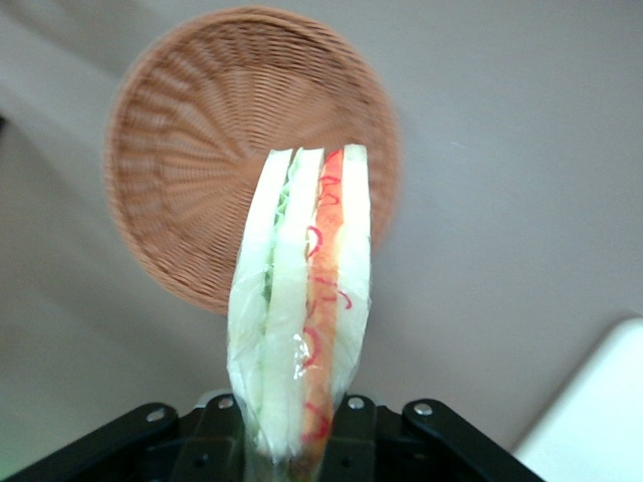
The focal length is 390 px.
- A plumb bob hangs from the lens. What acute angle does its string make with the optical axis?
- 8°
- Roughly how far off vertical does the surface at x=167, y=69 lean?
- 34°
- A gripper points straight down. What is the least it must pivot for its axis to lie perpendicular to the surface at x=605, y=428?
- 1°
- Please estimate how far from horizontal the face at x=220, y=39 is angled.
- 60°
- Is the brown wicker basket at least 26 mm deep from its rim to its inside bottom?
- Yes
